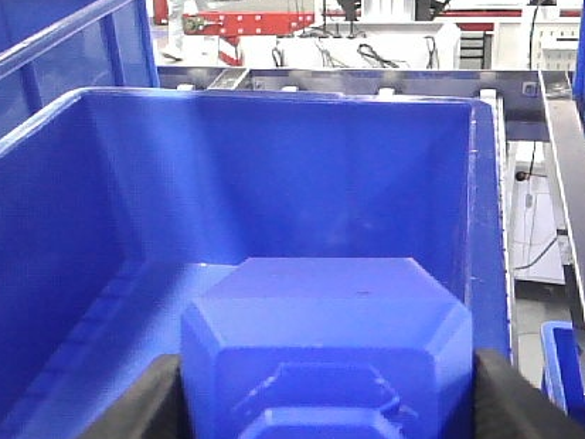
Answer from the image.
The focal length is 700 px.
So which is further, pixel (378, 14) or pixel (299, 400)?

Pixel (378, 14) sits farther back.

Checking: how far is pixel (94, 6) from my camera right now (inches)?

Pixel (94, 6) sits about 34.0 inches away.

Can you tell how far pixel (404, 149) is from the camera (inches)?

Depth: 22.3 inches.

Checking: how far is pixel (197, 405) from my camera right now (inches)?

Looks like 4.2 inches.

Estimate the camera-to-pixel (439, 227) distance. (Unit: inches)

The depth is 23.3 inches.

